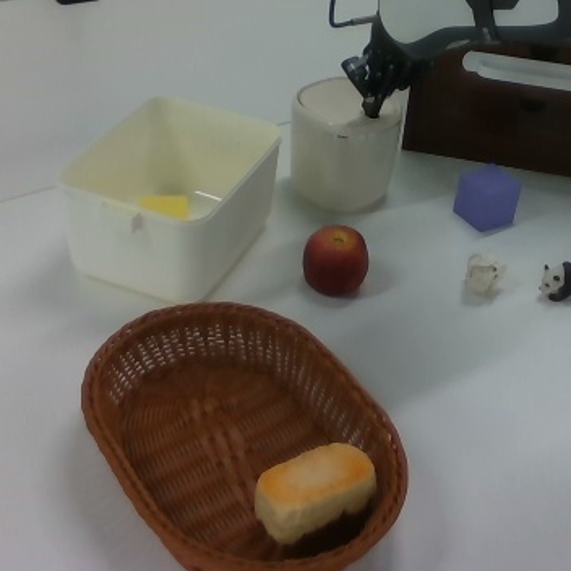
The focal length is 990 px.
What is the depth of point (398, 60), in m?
1.177
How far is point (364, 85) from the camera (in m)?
1.184
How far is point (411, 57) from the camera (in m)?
1.138
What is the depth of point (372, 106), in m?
1.239
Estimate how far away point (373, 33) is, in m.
1.142
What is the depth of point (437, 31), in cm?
92.0
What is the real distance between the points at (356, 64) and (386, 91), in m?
0.075
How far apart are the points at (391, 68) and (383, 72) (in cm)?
1.2
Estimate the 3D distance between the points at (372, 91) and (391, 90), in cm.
2.5
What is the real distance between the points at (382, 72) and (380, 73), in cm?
0.3
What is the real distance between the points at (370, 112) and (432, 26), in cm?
33.4
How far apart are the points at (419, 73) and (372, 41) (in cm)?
9.8
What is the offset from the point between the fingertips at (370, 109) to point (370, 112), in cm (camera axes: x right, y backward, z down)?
0.0, 1.3, 0.5
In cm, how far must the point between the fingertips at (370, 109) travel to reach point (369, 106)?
2.1
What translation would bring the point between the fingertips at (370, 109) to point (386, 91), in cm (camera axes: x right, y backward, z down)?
1.9, 3.9, -1.9
